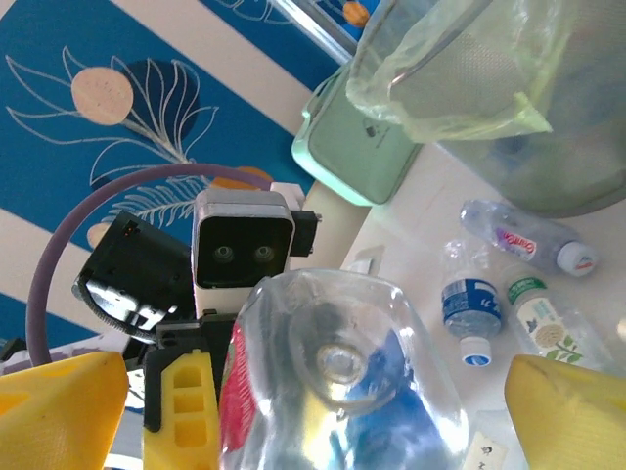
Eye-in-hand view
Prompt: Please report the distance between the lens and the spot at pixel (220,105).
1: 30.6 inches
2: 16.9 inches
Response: 1

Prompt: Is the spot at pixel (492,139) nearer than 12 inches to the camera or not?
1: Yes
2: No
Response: 2

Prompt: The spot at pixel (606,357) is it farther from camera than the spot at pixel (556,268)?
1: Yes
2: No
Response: 2

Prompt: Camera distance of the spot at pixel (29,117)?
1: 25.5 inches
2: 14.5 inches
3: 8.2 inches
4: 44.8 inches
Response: 1

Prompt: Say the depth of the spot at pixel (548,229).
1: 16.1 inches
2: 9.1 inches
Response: 1

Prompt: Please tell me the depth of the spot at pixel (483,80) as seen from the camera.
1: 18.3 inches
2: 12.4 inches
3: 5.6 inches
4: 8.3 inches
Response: 2

